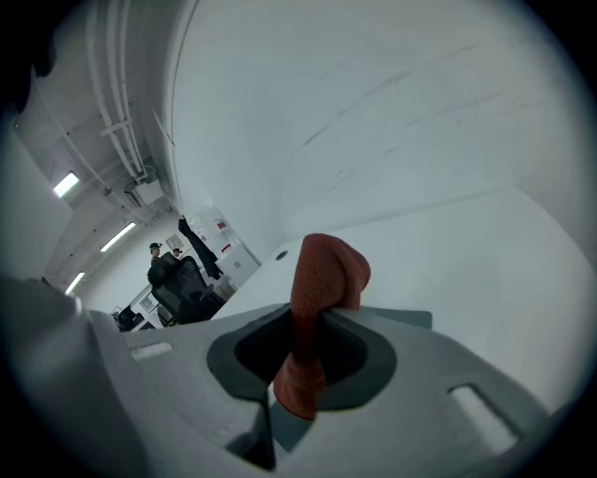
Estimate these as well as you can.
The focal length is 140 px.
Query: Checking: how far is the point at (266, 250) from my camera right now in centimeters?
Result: 107.3
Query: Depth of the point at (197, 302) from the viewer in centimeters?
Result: 102.1
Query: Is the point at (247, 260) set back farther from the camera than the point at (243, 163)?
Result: yes
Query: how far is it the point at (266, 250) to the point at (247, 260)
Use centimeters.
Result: 40.8
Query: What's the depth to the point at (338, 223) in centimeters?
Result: 51.3
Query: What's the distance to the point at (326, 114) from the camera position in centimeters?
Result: 31.3
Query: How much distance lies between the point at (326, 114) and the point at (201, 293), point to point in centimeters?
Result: 145.7
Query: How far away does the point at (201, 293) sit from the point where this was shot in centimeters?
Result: 104.9
